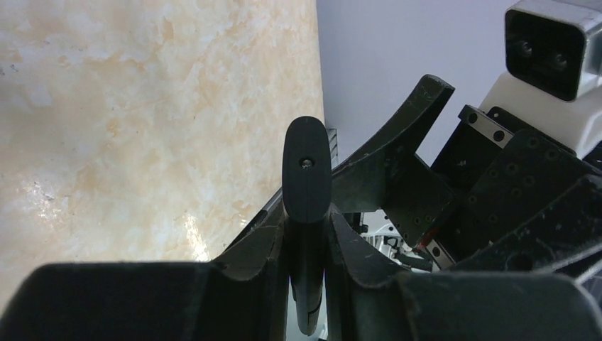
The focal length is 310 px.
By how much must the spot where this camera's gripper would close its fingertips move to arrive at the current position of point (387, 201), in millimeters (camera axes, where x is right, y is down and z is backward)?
(59, 3, -72)

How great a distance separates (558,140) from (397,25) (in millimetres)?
593

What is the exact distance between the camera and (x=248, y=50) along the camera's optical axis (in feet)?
1.41

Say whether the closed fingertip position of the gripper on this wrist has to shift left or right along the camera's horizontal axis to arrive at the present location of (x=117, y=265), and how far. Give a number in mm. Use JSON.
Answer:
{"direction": "left", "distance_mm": 22}

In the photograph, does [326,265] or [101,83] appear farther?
[101,83]

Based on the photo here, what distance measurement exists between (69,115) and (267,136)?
0.30 metres

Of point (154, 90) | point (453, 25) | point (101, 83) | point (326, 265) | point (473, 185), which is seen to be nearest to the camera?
point (326, 265)

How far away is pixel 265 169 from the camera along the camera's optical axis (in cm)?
50.2

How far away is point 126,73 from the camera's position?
26.3 cm

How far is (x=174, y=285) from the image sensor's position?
0.03 metres

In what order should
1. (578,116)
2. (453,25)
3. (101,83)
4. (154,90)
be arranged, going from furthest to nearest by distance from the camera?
(453,25), (154,90), (101,83), (578,116)

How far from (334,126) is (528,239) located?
2.375 ft

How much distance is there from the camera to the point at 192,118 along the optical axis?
0.34m

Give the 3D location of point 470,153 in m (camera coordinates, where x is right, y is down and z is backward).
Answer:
(0.099, -0.010, -0.183)

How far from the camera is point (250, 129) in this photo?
0.46 meters

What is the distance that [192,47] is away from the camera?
0.33 meters

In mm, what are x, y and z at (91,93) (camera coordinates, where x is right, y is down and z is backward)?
(-168, -60, -238)

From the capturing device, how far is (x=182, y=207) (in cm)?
34.0

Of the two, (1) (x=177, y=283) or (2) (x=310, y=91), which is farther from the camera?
(2) (x=310, y=91)

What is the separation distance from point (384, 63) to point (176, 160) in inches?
21.42

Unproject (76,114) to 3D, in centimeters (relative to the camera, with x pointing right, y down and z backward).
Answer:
(-17.3, -4.2, -22.9)

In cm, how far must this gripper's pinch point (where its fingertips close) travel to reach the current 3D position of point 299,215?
5.9

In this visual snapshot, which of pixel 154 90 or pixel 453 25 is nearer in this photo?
pixel 154 90

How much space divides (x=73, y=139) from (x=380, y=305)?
0.867ft

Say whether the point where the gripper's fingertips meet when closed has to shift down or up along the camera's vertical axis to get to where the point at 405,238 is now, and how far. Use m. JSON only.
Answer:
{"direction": "down", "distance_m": 0.026}

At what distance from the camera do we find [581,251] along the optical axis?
0.361 ft
